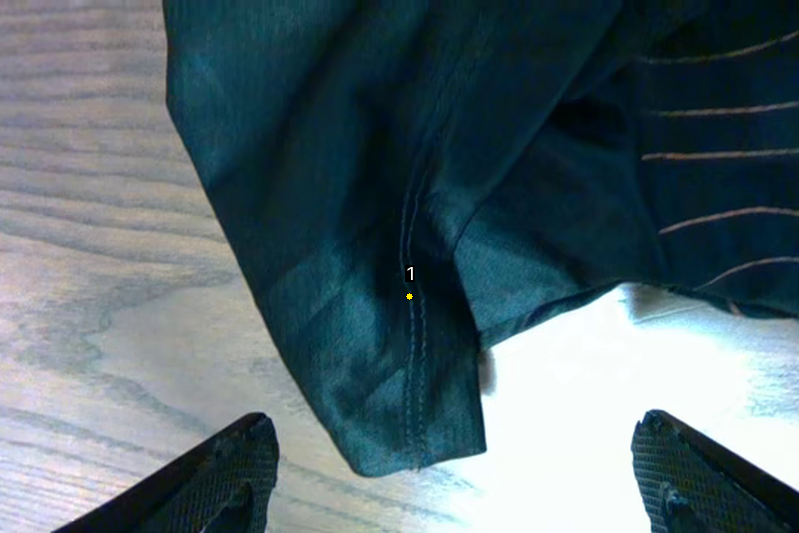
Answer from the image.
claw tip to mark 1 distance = 1 in
